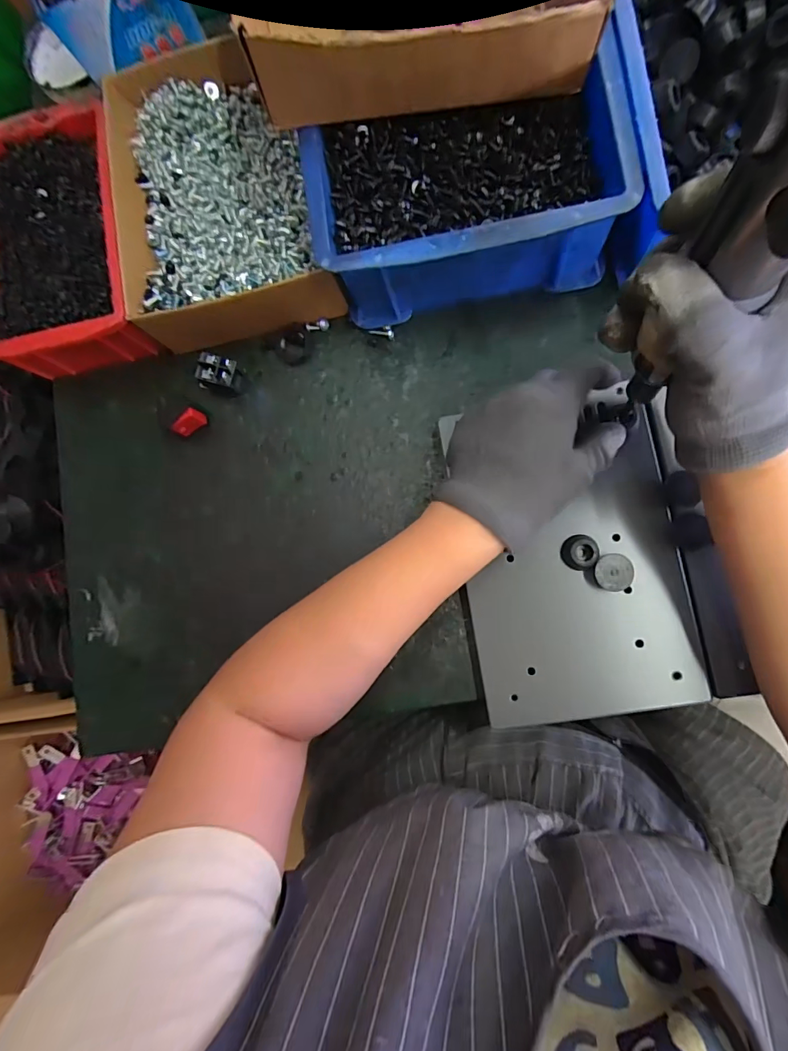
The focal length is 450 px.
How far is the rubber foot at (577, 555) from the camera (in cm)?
31.0
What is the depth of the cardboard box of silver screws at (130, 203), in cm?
36.4
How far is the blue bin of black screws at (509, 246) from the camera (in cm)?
32.3
